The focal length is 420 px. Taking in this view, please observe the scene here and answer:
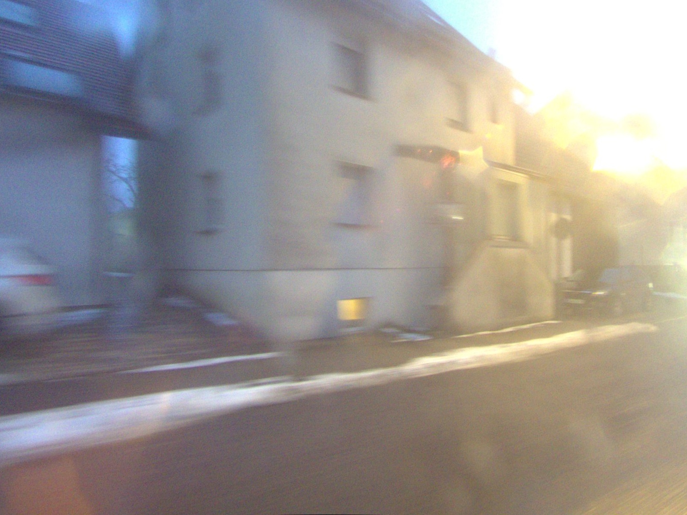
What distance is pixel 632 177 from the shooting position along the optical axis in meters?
21.9

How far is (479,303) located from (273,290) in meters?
4.67

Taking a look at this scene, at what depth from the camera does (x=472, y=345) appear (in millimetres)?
7730

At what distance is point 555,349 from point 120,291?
9.40 meters

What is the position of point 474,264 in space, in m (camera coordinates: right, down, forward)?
(2.88, 0.14, 9.38)

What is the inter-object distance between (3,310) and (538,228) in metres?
11.5

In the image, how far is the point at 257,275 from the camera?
25.4 feet

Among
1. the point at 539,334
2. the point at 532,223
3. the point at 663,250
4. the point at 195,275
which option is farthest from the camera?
the point at 663,250

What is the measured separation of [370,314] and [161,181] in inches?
284

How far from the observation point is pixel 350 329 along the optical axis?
910 centimetres

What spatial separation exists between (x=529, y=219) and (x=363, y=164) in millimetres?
4681

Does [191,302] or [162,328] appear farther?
[191,302]

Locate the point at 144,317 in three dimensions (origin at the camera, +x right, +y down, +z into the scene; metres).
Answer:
(-3.78, 1.10, 7.92)

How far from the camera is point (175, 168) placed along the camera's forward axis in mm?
10960

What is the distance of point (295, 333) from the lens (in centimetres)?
794

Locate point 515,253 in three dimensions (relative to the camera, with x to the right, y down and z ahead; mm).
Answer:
(4204, -98, 10488)

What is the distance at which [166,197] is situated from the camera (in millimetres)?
11568

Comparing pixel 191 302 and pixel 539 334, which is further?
pixel 191 302

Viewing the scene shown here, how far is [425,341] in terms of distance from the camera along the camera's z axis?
27.1 feet

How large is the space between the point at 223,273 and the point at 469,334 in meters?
5.36

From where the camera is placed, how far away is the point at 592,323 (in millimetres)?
10797

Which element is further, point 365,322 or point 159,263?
point 159,263

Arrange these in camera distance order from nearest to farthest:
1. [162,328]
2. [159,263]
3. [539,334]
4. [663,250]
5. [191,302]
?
[162,328] < [539,334] < [191,302] < [159,263] < [663,250]
